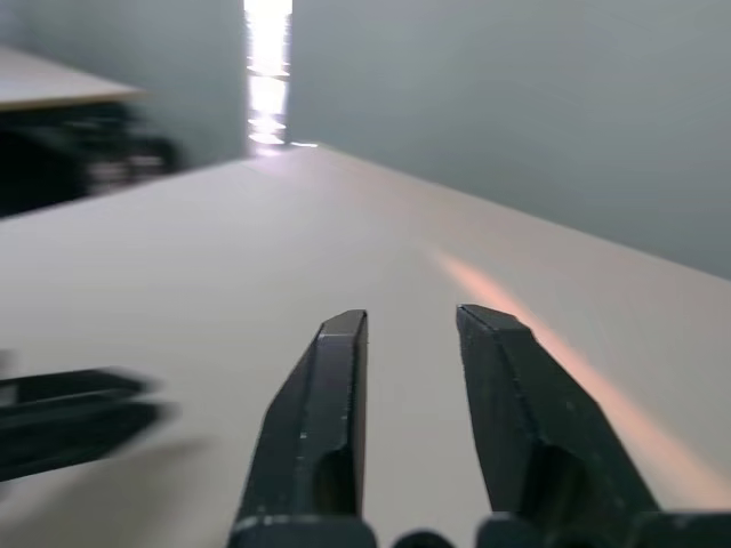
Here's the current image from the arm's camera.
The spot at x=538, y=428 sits 2.5 in from the camera.
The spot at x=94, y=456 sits 8.0 in from the camera.
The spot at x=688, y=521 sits 2.0 in from the camera.
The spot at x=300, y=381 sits 2.8 in from the camera.
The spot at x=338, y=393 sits 2.7 in from the camera.
